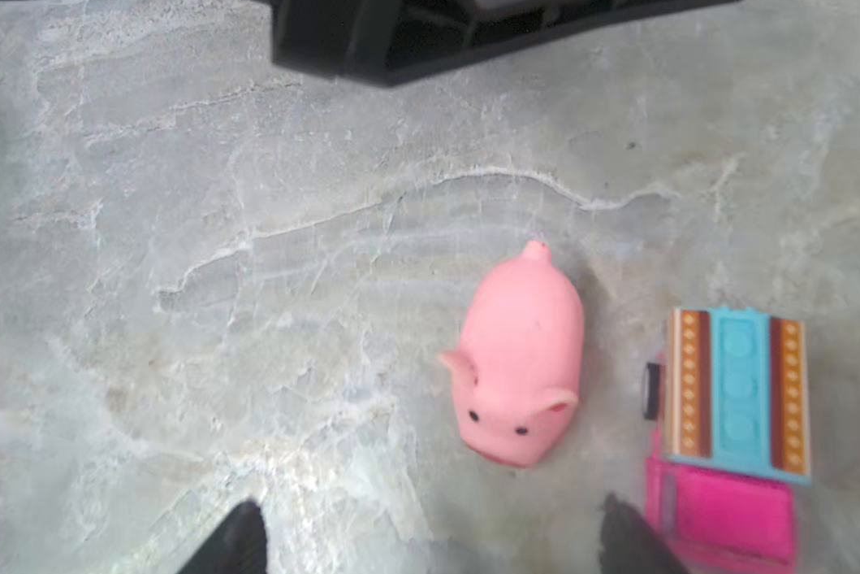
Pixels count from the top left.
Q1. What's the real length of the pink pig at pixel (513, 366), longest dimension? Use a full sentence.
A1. Based on the photo, the length of the pink pig at pixel (513, 366) is estimated at 44 mm.

